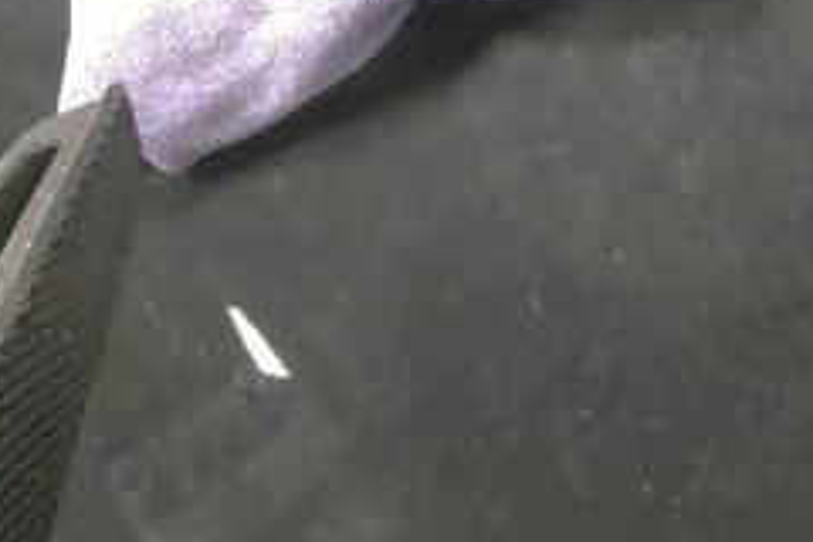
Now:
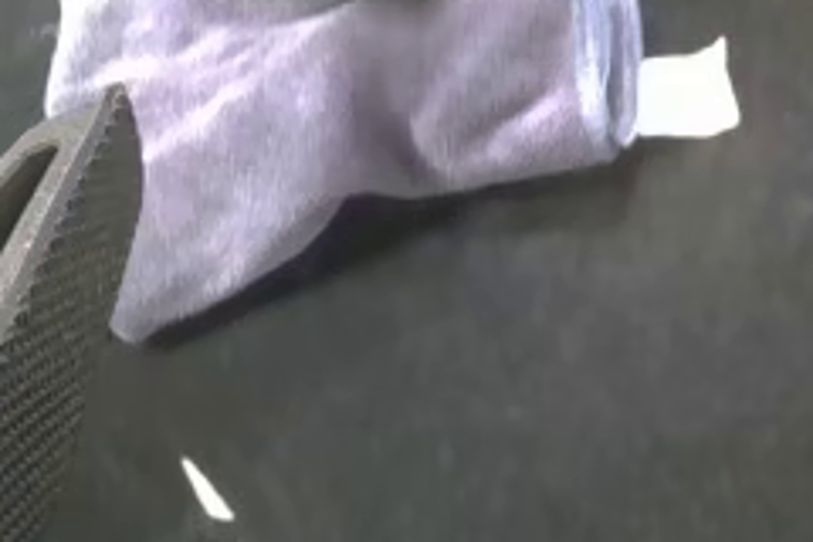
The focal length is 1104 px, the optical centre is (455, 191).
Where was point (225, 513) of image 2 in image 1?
[279, 368]
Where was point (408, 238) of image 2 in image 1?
[493, 43]
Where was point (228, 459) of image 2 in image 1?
[282, 306]
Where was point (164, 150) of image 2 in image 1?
out of view
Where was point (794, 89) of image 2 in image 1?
out of view
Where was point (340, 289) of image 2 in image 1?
[410, 108]
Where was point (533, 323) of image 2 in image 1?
[643, 146]
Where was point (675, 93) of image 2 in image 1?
out of view
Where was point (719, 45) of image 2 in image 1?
out of view
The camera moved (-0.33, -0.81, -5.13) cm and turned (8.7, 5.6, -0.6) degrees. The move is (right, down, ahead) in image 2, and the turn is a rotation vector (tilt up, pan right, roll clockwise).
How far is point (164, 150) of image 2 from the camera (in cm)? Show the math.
Match in image 1: out of view, so can't triangulate
Depth by eye ≈ 29.6 cm
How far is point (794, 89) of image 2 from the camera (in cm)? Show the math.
Match in image 1: out of view, so can't triangulate
Depth by eye ≈ 30.8 cm
